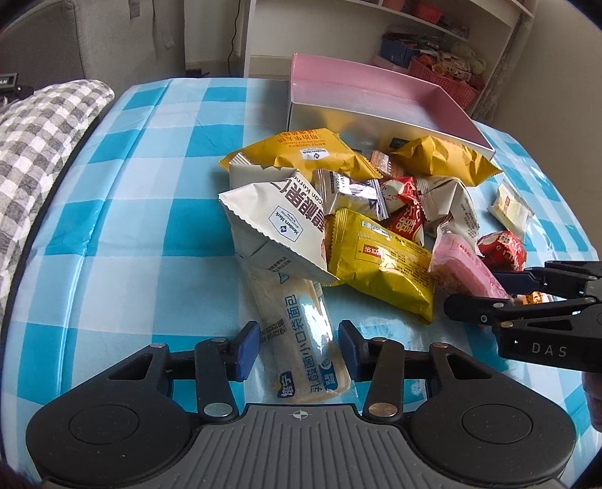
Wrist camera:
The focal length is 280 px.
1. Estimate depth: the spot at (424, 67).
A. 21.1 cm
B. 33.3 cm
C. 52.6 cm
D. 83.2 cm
D
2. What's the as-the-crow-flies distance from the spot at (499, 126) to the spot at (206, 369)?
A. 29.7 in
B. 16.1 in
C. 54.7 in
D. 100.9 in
C
